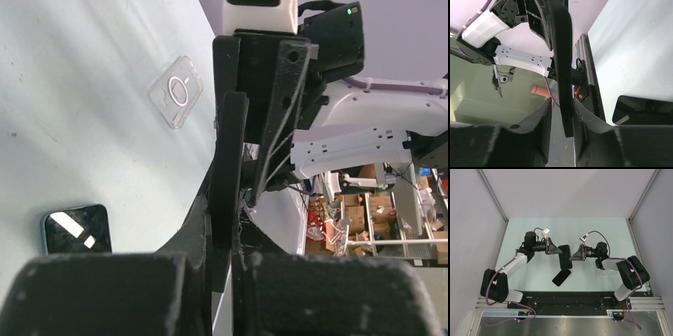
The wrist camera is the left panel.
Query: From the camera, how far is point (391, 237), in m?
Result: 4.272
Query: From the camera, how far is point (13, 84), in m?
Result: 0.262
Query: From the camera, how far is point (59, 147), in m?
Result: 0.291
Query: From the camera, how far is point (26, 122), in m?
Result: 0.266
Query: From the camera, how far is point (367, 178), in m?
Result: 1.368
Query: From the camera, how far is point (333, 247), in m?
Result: 3.996
